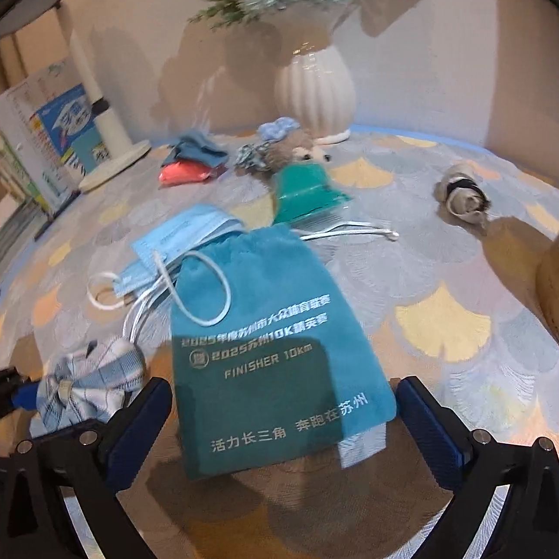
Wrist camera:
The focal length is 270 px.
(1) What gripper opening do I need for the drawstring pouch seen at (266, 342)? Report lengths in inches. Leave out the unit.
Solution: 3.7
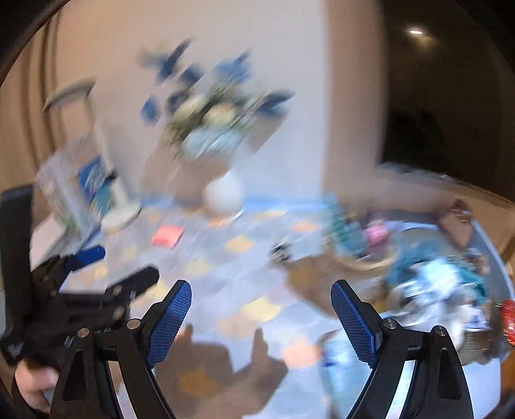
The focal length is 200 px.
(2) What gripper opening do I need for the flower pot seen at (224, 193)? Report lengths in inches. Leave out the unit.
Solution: 3.6
